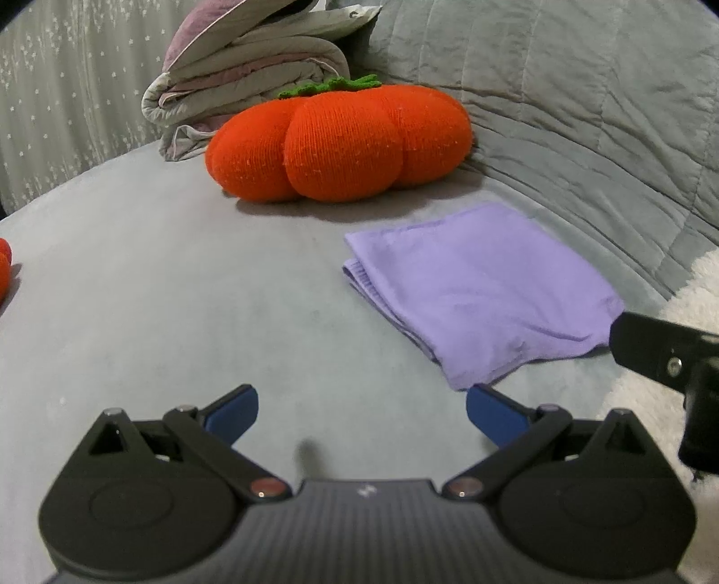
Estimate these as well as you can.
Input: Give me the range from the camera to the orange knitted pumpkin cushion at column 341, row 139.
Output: ~29.5 cm.
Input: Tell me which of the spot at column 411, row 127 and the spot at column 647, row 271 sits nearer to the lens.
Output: The spot at column 647, row 271.
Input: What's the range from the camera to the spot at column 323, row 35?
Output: ~62.5 cm.
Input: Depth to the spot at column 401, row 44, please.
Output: ~57.5 cm.
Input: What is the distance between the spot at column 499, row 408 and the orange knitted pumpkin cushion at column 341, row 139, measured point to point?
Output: ~28.0 cm.
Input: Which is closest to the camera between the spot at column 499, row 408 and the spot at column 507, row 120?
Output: The spot at column 499, row 408.
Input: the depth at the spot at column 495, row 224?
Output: ~29.4 cm.
